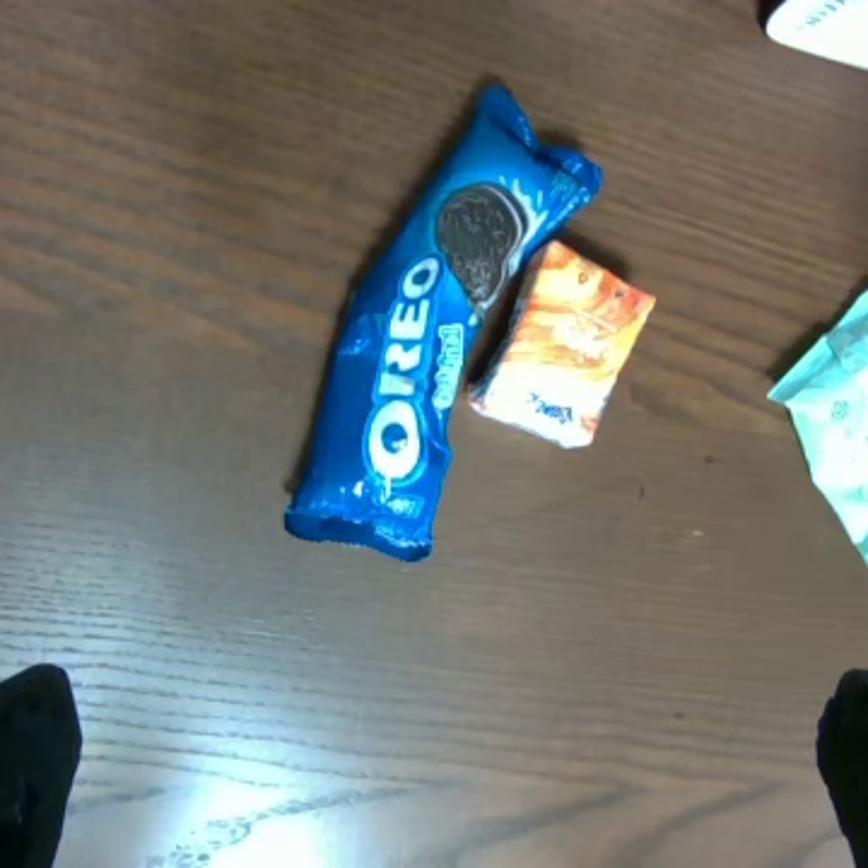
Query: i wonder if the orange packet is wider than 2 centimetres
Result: yes
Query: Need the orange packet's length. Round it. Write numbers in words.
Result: seven centimetres
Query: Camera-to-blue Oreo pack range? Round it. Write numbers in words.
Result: thirty-one centimetres
